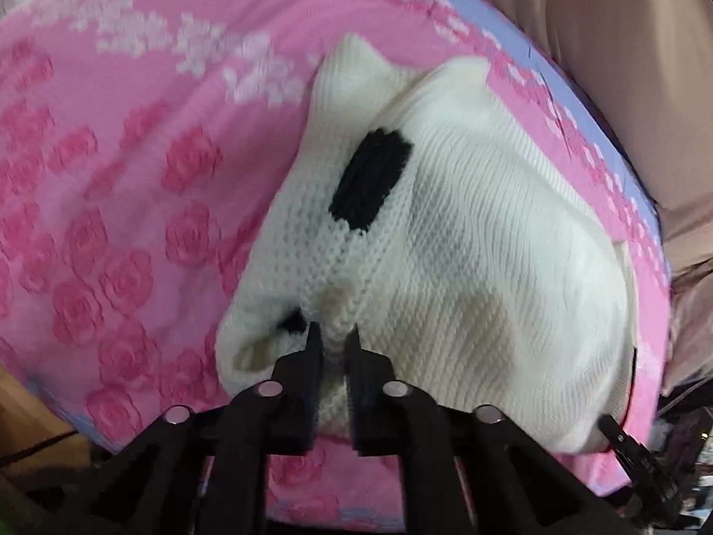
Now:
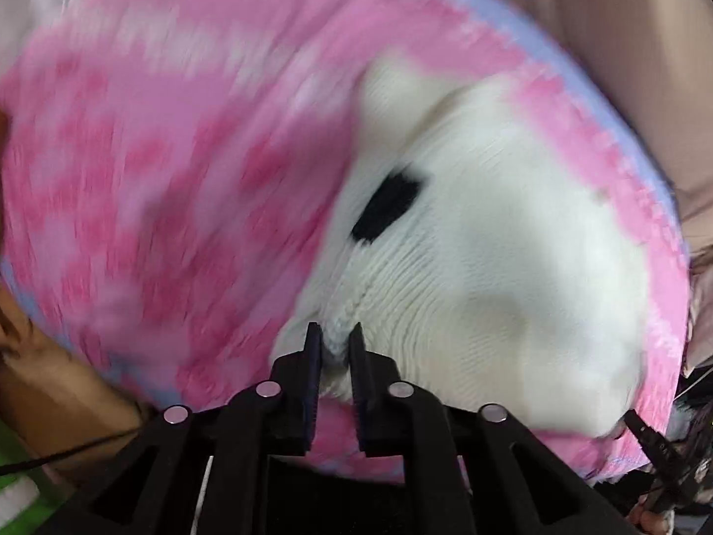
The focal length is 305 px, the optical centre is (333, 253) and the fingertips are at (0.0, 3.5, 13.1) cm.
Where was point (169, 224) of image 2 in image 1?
[82, 230]
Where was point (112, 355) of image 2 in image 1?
[26, 372]
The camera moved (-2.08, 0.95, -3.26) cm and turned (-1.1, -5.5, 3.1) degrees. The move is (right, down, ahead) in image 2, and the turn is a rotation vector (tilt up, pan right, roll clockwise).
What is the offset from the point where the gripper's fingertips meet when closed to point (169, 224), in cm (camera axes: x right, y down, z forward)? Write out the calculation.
In image 1: (82, 230)
Lens distortion: too large to triangulate
Estimated depth ≈ 16.3 cm
Right of the camera ≈ -9.8 cm
Down from the camera ≈ -1.8 cm
From the fingertips = (right, down, depth) - fingertips = (-9.8, -1.8, 16.3) - (0.0, 3.5, 13.1) = (-9.8, -5.3, 3.2) cm
Would the fingertips close on that exact spot? no
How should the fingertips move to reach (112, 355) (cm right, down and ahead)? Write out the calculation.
In image 1: (26, 372)
Lens distortion: too large to triangulate
Estimated depth ≈ 13.8 cm
Right of the camera ≈ -13.1 cm
Down from the camera ≈ 6.1 cm
From the fingertips = (right, down, depth) - fingertips = (-13.1, 6.1, 13.8) - (0.0, 3.5, 13.1) = (-13.1, 2.6, 0.7) cm
Would the fingertips close on that exact spot? no
